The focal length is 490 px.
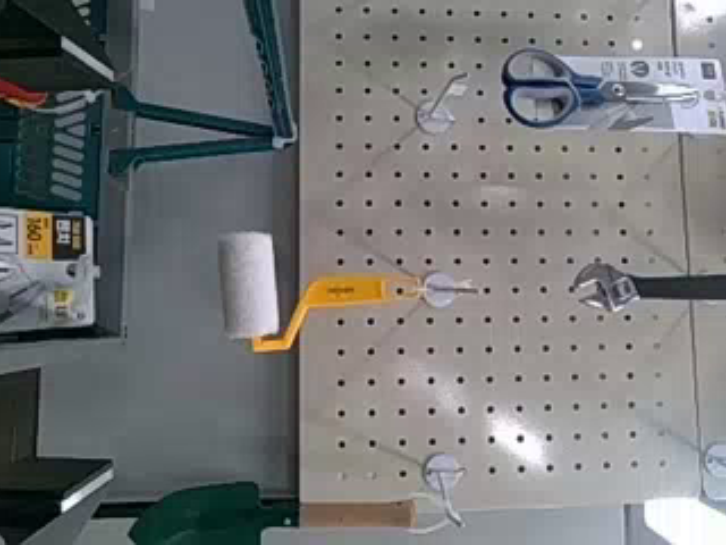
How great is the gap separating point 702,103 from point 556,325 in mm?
234

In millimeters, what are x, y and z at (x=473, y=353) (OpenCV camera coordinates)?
(108, 79, 482)

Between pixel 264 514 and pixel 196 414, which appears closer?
pixel 264 514

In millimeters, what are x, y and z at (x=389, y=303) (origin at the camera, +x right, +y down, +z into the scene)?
(25, 30, 481)

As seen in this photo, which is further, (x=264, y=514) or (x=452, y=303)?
(x=452, y=303)

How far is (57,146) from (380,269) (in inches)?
11.18

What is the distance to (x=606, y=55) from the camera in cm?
52.0

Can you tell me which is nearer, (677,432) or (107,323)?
(107,323)

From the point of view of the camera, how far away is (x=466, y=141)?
1.641ft

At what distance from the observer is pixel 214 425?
48.8 cm

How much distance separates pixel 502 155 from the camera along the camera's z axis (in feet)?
1.645

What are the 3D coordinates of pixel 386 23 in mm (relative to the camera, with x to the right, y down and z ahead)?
(24, -257, 506)

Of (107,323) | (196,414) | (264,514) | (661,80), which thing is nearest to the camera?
(107,323)

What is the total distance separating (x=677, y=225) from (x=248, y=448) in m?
0.494

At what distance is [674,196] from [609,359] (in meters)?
0.185

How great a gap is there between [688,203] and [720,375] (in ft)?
0.590

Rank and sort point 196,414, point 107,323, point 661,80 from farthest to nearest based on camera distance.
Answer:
point 196,414 → point 661,80 → point 107,323

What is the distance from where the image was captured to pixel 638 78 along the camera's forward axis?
0.432 metres

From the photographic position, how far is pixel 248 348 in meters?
0.496

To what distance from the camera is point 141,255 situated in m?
0.497

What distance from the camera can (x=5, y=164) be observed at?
326mm

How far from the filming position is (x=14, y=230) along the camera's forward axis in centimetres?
27.7

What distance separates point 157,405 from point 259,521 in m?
0.180
